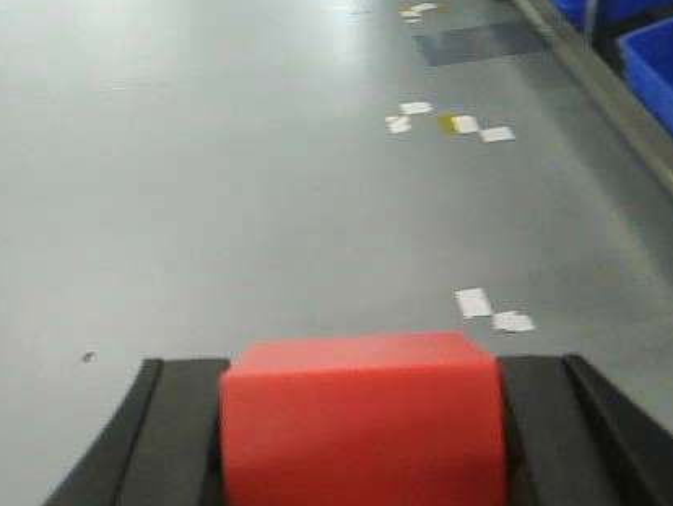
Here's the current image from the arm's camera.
red cube (x, y):
x=364, y=441
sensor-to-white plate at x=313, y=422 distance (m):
not in this picture
